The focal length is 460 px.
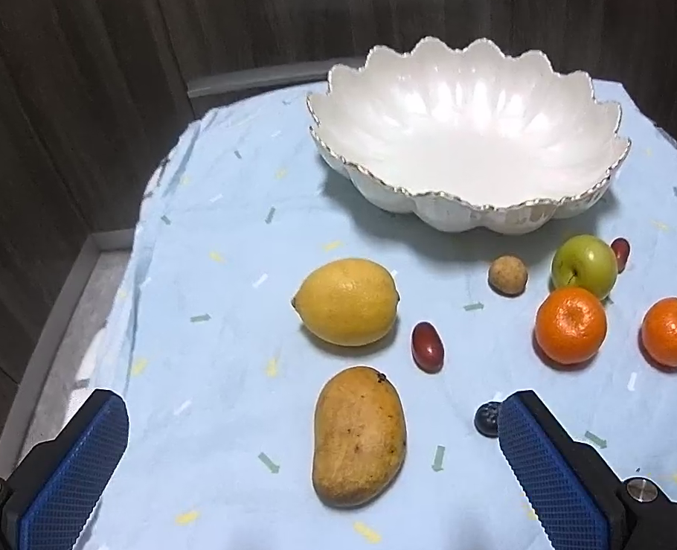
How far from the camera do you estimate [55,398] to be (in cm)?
81.1

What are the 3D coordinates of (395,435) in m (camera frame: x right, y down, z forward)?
(0.029, 0.081, 0.220)

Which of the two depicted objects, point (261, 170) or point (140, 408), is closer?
point (140, 408)

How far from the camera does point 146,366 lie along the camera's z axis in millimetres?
289

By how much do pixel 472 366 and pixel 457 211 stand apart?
98 millimetres

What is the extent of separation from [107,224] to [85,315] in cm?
22.9

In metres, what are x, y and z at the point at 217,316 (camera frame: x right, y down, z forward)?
(-0.085, 0.030, 0.315)

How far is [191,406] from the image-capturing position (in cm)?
26.8

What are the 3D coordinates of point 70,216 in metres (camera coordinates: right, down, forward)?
(-0.630, -0.137, 0.940)

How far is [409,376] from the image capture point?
0.891 ft

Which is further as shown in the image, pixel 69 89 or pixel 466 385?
pixel 69 89

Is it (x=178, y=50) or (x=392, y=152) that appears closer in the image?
(x=392, y=152)

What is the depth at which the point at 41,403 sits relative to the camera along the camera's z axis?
31.44 inches

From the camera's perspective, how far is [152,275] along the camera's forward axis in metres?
0.34

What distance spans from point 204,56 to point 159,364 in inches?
24.19

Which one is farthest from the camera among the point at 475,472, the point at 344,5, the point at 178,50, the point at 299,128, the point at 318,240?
the point at 178,50

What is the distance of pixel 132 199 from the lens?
3.119 feet

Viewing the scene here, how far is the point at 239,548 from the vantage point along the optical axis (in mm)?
207

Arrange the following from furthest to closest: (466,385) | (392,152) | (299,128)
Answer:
1. (299,128)
2. (392,152)
3. (466,385)

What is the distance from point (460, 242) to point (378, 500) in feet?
0.66

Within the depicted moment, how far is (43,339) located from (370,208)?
822 mm

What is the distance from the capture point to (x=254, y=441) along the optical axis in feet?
0.82

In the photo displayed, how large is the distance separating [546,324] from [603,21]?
27.01 inches
